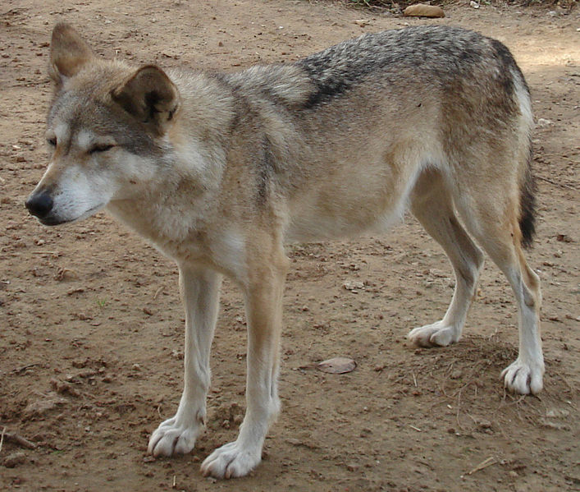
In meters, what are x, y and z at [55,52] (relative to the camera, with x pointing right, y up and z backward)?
(-1.17, 0.96, -3.70)

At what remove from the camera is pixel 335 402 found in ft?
13.7

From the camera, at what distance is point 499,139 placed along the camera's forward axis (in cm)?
423

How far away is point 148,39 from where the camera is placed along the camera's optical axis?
9.33 m

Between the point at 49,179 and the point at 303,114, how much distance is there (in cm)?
142

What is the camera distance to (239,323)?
4965mm

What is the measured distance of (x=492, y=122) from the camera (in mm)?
4207

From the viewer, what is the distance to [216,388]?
14.2ft

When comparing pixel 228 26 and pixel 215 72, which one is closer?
pixel 215 72

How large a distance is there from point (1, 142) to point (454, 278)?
427 centimetres

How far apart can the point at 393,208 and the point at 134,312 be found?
1887 millimetres

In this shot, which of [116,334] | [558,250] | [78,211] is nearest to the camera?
[78,211]

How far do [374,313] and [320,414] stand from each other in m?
1.16

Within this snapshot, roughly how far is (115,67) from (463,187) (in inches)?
79.1

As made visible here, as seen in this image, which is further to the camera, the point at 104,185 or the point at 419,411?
the point at 419,411

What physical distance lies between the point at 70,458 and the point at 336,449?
4.35 feet

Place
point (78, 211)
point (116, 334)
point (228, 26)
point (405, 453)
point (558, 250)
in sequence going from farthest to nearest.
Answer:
1. point (228, 26)
2. point (558, 250)
3. point (116, 334)
4. point (405, 453)
5. point (78, 211)

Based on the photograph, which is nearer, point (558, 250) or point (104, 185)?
point (104, 185)

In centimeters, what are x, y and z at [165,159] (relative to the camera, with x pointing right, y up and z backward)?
(-55, 38, -330)

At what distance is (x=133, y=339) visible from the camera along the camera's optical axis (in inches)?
183

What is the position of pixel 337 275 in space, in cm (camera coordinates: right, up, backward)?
(35, -22, -549)

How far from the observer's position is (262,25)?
10.0 meters

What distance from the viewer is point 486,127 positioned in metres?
4.19
